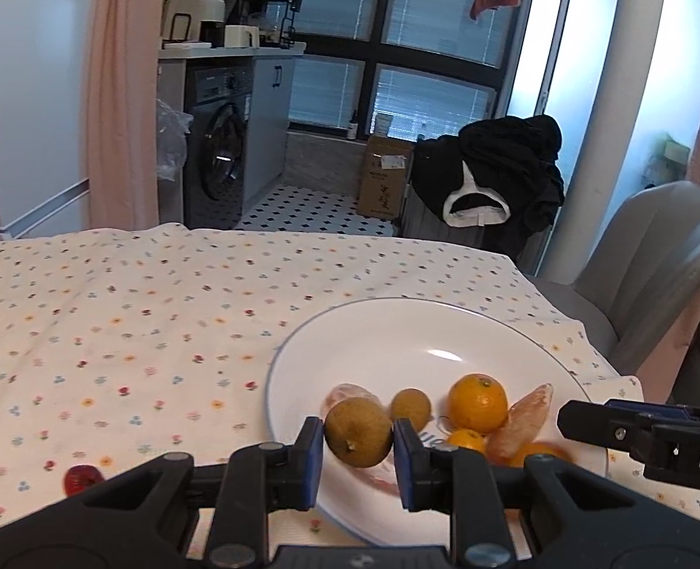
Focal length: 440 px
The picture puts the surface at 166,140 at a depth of 4.3 ft.
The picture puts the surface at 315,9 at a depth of 7.7 ft.
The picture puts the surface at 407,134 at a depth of 8.7 ft.
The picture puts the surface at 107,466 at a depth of 0.7 ft.
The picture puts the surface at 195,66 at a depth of 4.5 ft.
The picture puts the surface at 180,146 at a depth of 4.5 ft.
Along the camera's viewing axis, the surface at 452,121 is 8.4 ft out.
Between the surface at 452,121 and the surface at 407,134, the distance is 1.0 ft.
